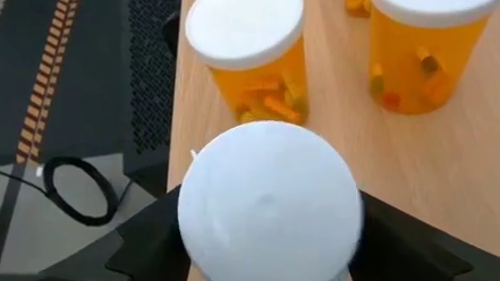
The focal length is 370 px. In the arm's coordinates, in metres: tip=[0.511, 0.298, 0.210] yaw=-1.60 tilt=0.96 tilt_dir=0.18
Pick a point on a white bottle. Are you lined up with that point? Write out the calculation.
White bottle: at (269, 214)
Spot straight below the gripper: (265, 206)
Gap right in the picture ≈ 0.007 m
Gap up in the picture ≈ -0.017 m
Picture right, in the arm's axes = (cos(yaw), sin(yaw)) = (cos(-1.60), sin(-1.60)) = (-0.029, -1.000)
Picture up, in the arm's axes = (-sin(yaw), cos(yaw)) = (1.000, -0.029)
Move = gap right * picture right + gap up * picture up = 0.007 * (-0.029, -1.000) + (-0.017) * (1.000, -0.029) = (-0.017, -0.007) m
Target = tip + move = (0.511, 0.298) + (-0.017, -0.007) = (0.494, 0.291) m
Length of the move = sqrt((-0.017)^2 + (-0.007)^2) = 0.018 m
Lined up (within 0.02 m)? 0.018 < 0.02, so yes
